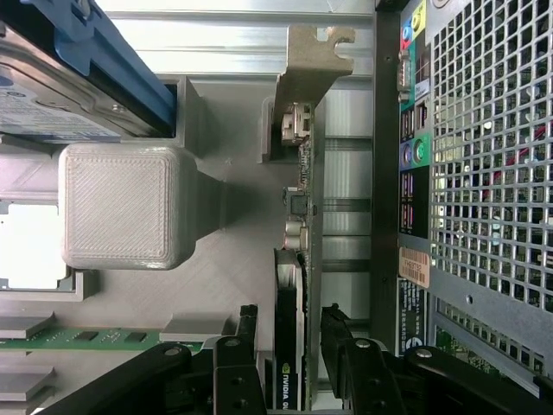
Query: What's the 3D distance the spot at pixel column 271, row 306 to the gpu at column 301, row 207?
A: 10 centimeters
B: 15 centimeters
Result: A
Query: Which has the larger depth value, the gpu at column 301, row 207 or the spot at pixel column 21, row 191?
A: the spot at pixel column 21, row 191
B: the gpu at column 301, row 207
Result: A
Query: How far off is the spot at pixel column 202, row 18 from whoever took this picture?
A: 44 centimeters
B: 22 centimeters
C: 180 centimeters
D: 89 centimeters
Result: B
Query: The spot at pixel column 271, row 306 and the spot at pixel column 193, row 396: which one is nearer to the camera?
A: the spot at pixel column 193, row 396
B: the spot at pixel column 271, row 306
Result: A
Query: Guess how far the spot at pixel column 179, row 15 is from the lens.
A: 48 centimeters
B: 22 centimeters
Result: B
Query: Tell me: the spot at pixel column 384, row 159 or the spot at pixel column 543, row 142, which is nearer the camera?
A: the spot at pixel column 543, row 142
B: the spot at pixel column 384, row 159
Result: A
